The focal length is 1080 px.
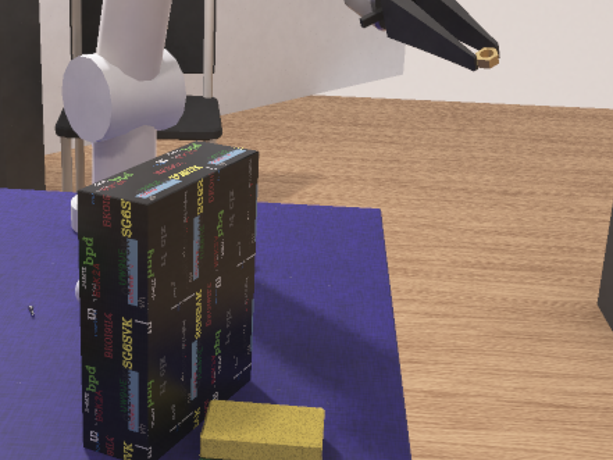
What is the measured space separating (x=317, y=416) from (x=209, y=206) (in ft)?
0.580

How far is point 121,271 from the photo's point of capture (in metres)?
0.732

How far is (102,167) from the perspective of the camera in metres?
1.209

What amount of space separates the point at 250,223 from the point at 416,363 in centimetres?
182.6

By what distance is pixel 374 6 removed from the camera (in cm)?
94.2

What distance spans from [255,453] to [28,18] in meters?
1.872

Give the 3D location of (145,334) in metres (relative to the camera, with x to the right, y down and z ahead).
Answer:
(-0.111, 0.072, 0.738)

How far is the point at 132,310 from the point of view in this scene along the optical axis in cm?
73.7

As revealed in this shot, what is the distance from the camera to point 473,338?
278.1 cm

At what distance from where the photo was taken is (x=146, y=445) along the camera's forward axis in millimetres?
767

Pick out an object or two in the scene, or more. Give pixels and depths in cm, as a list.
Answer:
- box (166, 296): 75.1 cm
- sponge (263, 437): 77.5 cm

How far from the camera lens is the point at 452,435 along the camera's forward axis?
2.306 meters

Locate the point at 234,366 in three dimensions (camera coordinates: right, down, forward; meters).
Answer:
(-0.059, 0.111, 0.876)

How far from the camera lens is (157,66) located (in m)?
1.182
